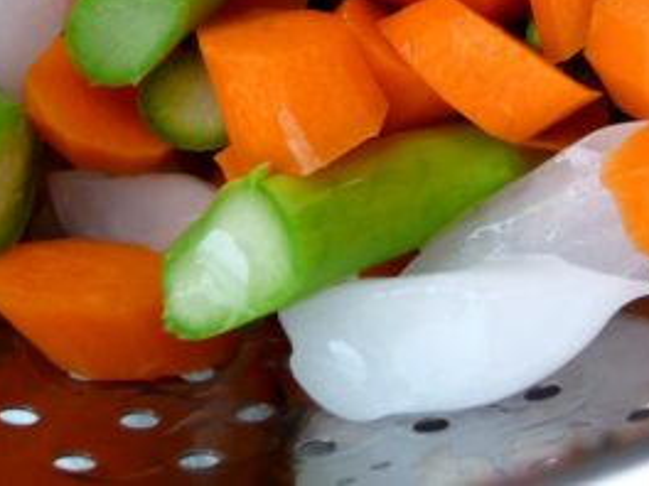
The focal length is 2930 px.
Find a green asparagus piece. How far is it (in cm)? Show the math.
Pixel: (325, 224)
Endpoints: (165, 295), (512, 146)
Size in pixels = √((512 - 165)² + (295 - 146)²) = 378 px
True size ≈ 4.2 cm
Distance from the camera = focal length · true size / size in pixels = 2930 · 4.2 / 378 = 32.6 cm
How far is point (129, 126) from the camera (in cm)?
35.0
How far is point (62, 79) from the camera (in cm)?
34.9
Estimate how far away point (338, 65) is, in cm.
34.0
